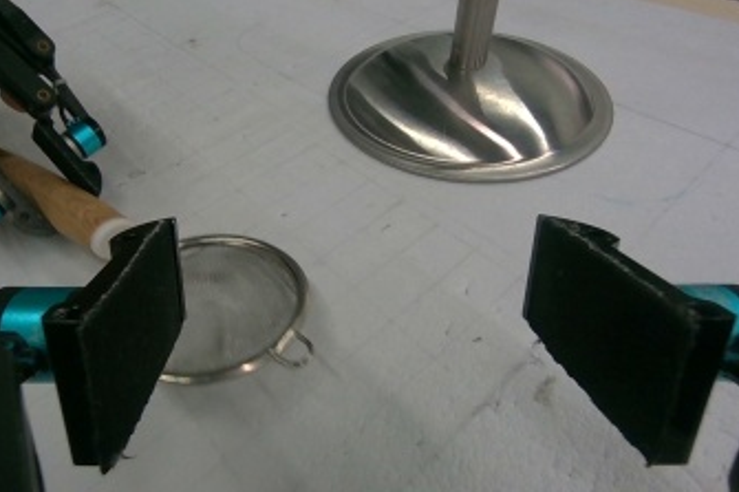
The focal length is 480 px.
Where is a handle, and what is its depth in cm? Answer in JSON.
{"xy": [78, 212], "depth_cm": 19.1}
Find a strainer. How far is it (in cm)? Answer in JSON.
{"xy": [243, 279], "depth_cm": 18.8}
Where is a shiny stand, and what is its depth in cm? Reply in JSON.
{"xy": [468, 104], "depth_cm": 24.3}
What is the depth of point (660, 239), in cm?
18.3
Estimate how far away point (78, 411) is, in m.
0.065
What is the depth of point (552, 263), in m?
0.095
